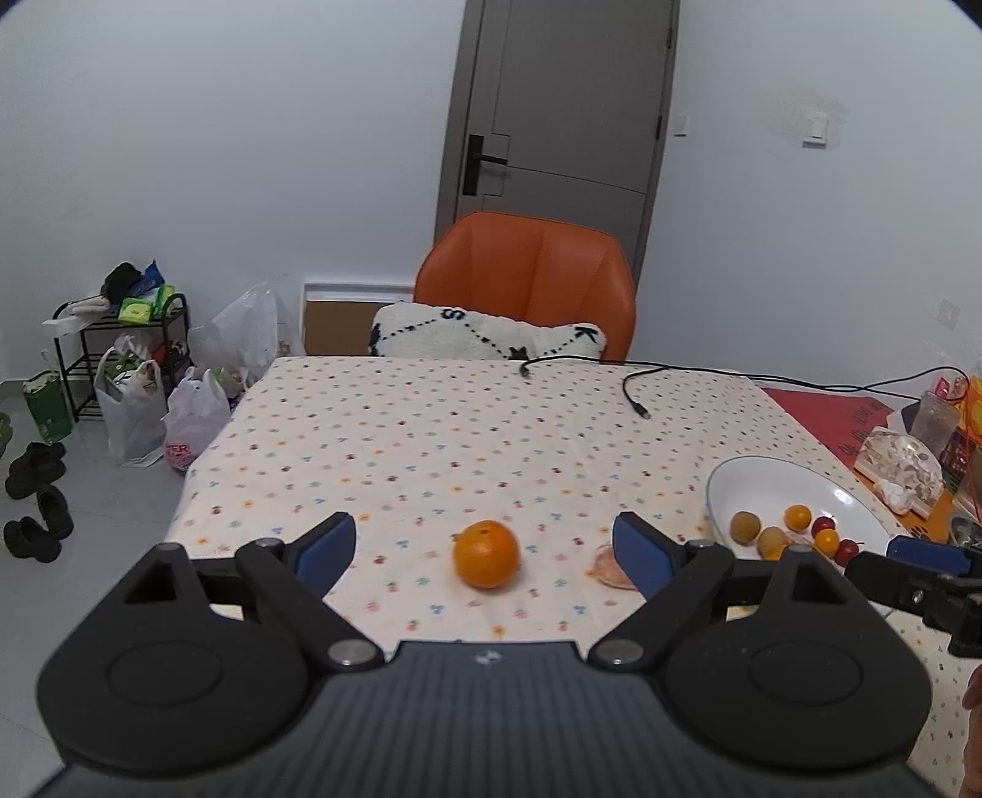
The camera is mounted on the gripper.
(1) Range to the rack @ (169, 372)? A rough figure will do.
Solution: It's 143 centimetres away.
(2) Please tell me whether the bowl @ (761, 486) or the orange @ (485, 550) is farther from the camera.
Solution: I think the bowl.
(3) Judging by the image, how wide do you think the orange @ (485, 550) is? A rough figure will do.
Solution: Just about 4 centimetres.
